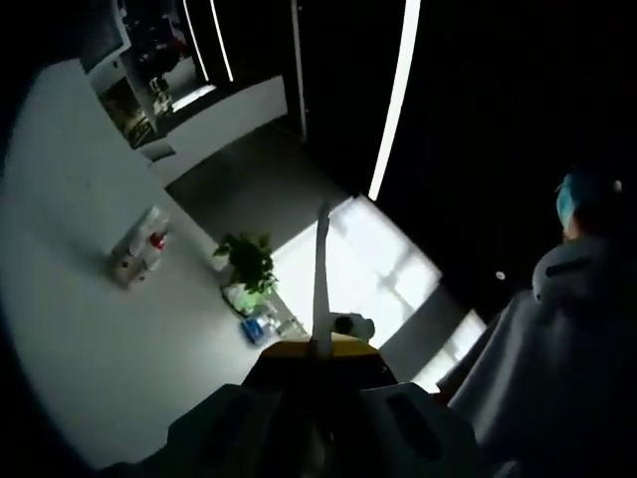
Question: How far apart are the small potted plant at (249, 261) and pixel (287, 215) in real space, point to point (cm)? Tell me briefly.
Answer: The distance of the small potted plant at (249, 261) from pixel (287, 215) is about 187 centimetres.

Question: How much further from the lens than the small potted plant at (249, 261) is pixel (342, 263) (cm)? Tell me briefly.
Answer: Pixel (342, 263) sits deeper in the scene than the small potted plant at (249, 261), by 158 centimetres.

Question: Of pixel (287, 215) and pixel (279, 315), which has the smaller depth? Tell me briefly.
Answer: Between pixel (287, 215) and pixel (279, 315), the one closer to the camera is pixel (279, 315).

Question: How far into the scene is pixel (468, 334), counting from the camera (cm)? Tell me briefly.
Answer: The distance between the lens and pixel (468, 334) is 222 centimetres.

